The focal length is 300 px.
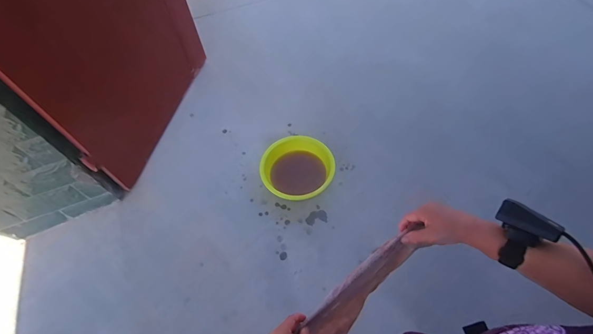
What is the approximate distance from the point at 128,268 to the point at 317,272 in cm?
80.8

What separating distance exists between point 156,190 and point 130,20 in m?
0.822

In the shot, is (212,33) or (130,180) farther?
(212,33)

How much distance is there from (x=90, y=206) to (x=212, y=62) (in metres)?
1.121

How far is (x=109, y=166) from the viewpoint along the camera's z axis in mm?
1381

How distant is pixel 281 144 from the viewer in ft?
4.841

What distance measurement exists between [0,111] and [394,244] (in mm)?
1210

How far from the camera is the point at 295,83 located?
6.246ft

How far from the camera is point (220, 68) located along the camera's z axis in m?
1.953

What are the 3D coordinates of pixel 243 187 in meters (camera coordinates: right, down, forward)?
(-0.267, 0.103, 1.523)

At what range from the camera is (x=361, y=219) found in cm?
143.4

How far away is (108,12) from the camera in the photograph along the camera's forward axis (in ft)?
4.396

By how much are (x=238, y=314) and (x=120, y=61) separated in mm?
1294

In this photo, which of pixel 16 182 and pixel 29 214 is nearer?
pixel 16 182

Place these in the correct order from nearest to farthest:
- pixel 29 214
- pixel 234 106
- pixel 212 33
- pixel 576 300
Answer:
pixel 576 300
pixel 29 214
pixel 234 106
pixel 212 33

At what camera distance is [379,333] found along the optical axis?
4.093 feet

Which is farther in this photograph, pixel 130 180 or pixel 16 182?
pixel 130 180

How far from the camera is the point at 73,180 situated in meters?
1.265

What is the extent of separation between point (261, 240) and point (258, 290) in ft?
0.697

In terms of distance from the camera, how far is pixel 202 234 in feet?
4.505

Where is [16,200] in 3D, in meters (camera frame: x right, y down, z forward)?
(-1.160, 0.140, 1.245)

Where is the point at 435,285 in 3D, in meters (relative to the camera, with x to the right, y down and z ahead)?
(0.592, 0.506, 1.274)

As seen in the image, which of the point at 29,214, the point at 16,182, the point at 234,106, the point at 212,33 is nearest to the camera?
the point at 16,182
